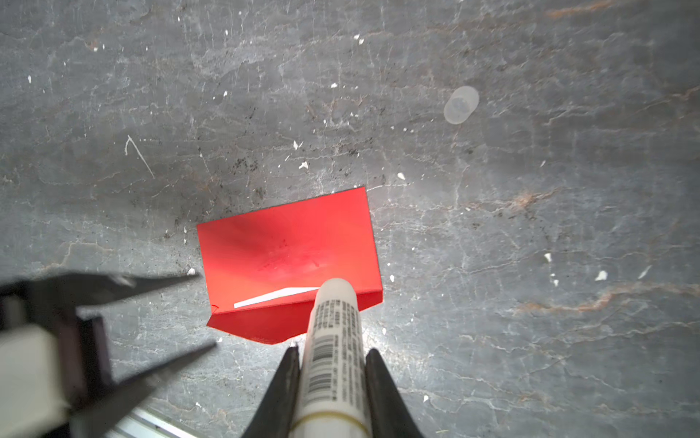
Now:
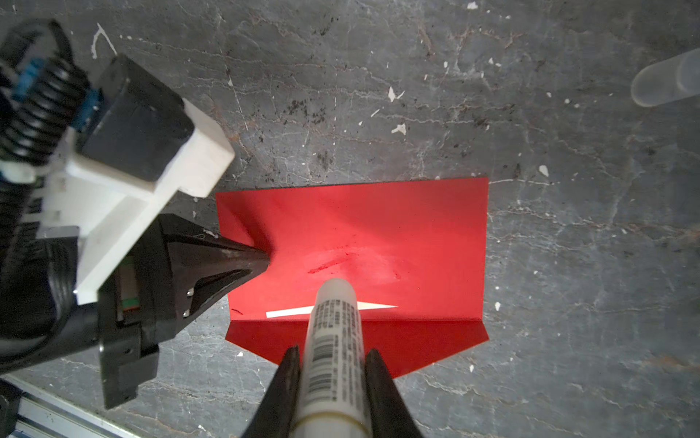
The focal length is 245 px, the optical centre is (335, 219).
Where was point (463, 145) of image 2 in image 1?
[345, 168]
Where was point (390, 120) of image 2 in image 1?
[297, 160]
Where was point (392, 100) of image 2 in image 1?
[296, 148]
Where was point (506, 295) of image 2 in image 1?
[396, 269]
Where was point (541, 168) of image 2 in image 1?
[399, 174]
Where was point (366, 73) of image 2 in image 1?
[278, 135]
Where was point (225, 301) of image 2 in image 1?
[207, 300]
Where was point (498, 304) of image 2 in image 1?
[392, 277]
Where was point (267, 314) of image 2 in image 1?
[234, 305]
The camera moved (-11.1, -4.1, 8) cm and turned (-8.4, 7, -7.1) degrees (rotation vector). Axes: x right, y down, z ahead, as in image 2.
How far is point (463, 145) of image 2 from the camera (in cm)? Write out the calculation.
Same point in image 1: (345, 168)
Lens distortion: small
With the camera's turn undone = (345, 168) rotated by (8.4, -7, 7.1) degrees = (324, 129)
Shift in x = 324 − 463 = -139 px
Pixels from centre = 324 − 335 = -11 px
Depth = (focal length × move right − pixels from centre × move ahead) / shift = (245 × (-11.1) − (-11) × 8) / (-139) = (-2719.5 − (-88)) / (-139) = -2631.5 / (-139) = 18.9 cm
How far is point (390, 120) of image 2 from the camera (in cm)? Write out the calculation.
Same point in image 1: (297, 160)
Lens distortion: small
With the camera's turn undone = (297, 160) rotated by (8.4, -7, 7.1) degrees = (273, 112)
Shift in x = 273 − 390 = -117 px
Pixels from centre = 273 − 335 = -62 px
Depth = (focal length × move right − pixels from centre × move ahead) / shift = (245 × (-11.1) − (-62) × 8) / (-117) = (-2719.5 − (-496)) / (-117) = -2223.5 / (-117) = 19.0 cm
